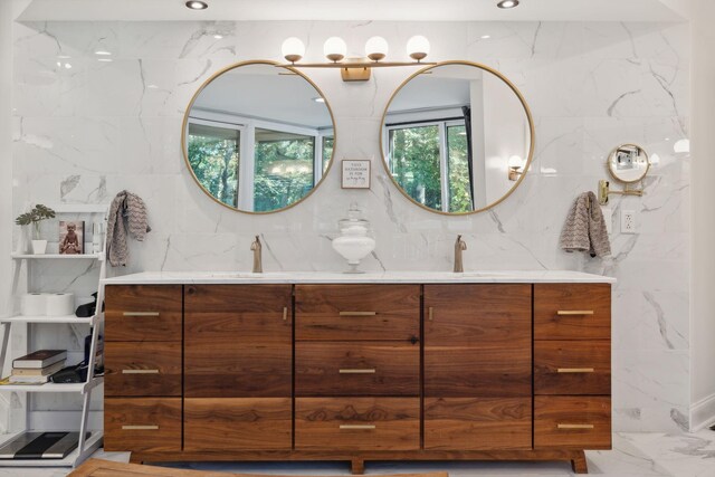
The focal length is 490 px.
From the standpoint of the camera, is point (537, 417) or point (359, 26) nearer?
point (537, 417)

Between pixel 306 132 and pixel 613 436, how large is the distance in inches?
94.2

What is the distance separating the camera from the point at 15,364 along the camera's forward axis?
2.46m

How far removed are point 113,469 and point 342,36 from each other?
7.71 feet

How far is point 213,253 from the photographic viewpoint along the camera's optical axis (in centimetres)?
275

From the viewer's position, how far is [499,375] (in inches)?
87.8

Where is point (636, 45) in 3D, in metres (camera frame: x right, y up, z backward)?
(1.57, 1.09, -2.75)

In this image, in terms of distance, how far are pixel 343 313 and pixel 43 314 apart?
161 cm

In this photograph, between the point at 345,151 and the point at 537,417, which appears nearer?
the point at 537,417

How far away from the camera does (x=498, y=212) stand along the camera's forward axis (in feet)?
9.05

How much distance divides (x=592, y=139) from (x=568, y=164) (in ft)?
0.65

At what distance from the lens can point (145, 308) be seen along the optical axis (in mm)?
2238

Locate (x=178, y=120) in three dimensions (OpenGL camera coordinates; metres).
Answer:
(-1.01, 0.67, -2.76)

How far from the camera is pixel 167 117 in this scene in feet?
9.04

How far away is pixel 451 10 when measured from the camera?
104 inches

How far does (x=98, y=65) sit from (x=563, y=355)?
9.45 feet

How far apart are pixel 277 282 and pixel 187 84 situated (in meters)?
1.32

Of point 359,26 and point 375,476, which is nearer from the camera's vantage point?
point 375,476

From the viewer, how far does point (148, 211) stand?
9.01ft

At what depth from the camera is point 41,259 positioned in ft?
9.04

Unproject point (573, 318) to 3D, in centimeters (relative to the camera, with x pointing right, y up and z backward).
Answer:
(99, -37, -224)
